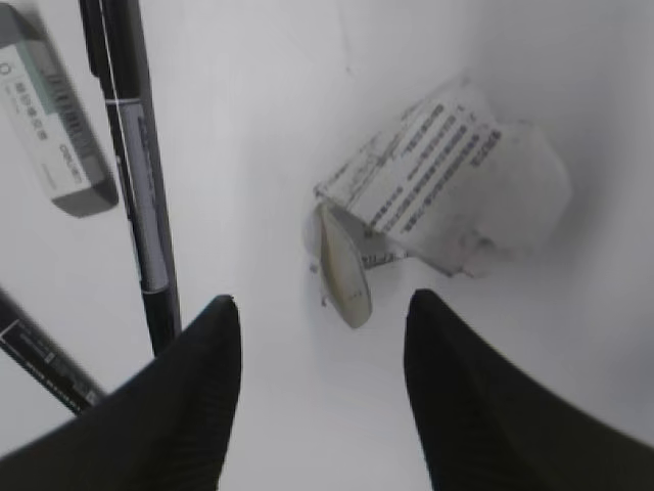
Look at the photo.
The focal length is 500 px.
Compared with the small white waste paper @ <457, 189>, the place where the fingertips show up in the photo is lower.
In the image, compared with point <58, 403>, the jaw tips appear higher.
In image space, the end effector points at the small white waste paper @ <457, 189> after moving up.
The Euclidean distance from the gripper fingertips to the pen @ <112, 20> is 102 millimeters.
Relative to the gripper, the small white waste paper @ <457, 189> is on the right.
